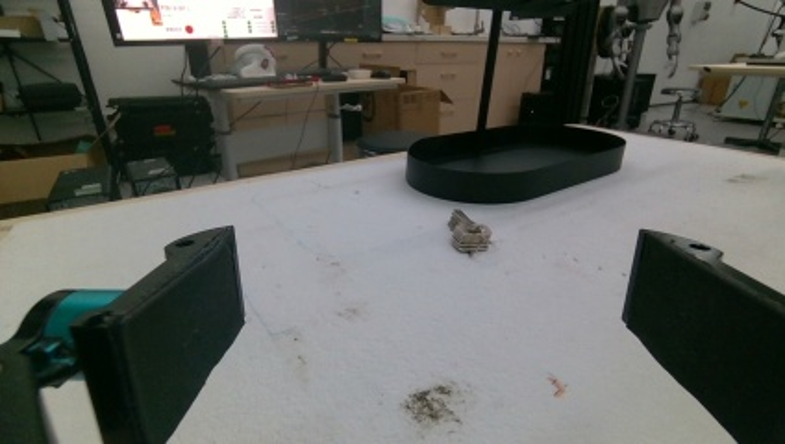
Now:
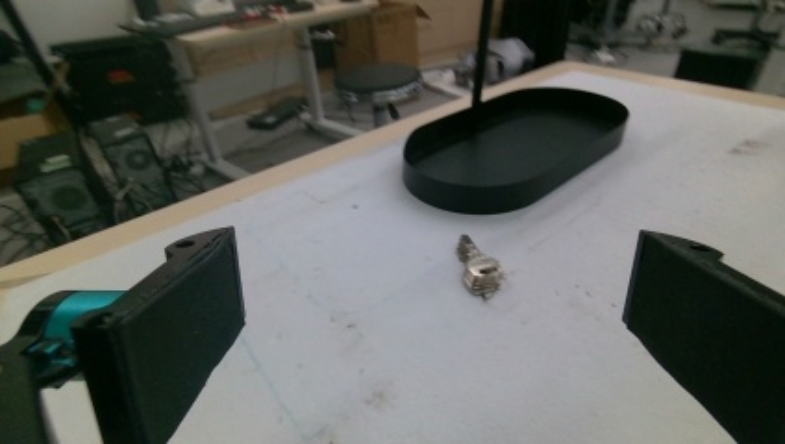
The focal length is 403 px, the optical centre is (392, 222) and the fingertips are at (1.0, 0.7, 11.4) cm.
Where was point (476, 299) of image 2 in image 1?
[462, 255]
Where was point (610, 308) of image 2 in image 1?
[596, 269]
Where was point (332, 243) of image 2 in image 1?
[329, 212]
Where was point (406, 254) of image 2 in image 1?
[399, 223]
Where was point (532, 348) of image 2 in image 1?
[513, 290]
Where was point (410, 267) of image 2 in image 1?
[401, 231]
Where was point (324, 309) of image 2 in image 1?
[312, 252]
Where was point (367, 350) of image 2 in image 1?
[347, 280]
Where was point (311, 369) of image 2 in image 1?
[289, 289]
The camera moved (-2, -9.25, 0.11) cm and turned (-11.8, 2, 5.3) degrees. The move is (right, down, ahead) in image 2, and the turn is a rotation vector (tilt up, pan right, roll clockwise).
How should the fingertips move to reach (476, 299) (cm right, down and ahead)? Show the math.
Match in image 1: (462, 255)
Lens distortion: small
With the camera's turn undone = (462, 255) rotated by (11.8, -2, -5.3) degrees = (447, 166)
Shift in y = 166 − 299 = -133 px
Pixels from centre = 166 − 222 = -56 px
Depth = (focal length × move down − pixels from centre × move ahead) ÷ shift = (403 × (-9.25) − (-56) × 0.11) ÷ (-133) = (-3727.75 − (-6.16)) ÷ (-133) = -3721.59 ÷ (-133) = 28.0 cm
Right of the camera = (x − centre x) × depth ÷ focal length = (476 − 392) × 28.0 ÷ 403 = 5.8 cm
Down from the camera = (y − centre y) × depth ÷ focal length = (299 − 222) × 28.0 ÷ 403 = 5.3 cm
Offset = (right, down, depth) − fingertips = (5.8, 5.3, 28.0) − (1.0, 0.7, 11.4) = (4.8, 4.6, 16.6) cm
Between the fingers? no
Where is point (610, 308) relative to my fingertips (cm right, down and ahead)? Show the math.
Match in image 1: (596, 269)
Lens distortion: small
With the camera's turn undone = (596, 269) rotated by (11.8, -2, -5.3) degrees = (579, 168)
Shift in y = 168 − 308 = -140 px
Pixels from centre = 168 − 222 = -54 px
Depth = (focal length × move down − pixels from centre × move ahead) ÷ shift = (403 × (-9.25) − (-54) × 0.11) ÷ (-140) = (-3727.75 − (-5.94)) ÷ (-140) = -3721.81 ÷ (-140) = 26.6 cm
Right of the camera = (x − centre x) × depth ÷ focal length = (610 − 392) × 26.6 ÷ 403 = 14.4 cm
Down from the camera = (y − centre y) × depth ÷ focal length = (308 − 222) × 26.6 ÷ 403 = 5.7 cm
Offset = (right, down, depth) − fingertips = (14.4, 5.7, 26.6) − (1.0, 0.7, 11.4) = (13.4, 5.0, 15.2) cm
Between the fingers? no
